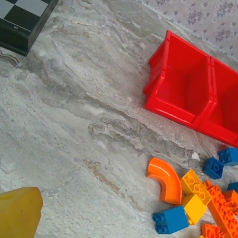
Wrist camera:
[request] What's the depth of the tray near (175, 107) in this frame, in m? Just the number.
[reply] 0.386
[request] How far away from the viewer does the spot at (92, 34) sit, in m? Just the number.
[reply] 0.450
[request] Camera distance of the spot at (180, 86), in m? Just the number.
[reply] 0.487
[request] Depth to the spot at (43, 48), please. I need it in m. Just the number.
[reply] 0.385
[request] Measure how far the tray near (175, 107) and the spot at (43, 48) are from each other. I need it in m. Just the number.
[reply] 0.263
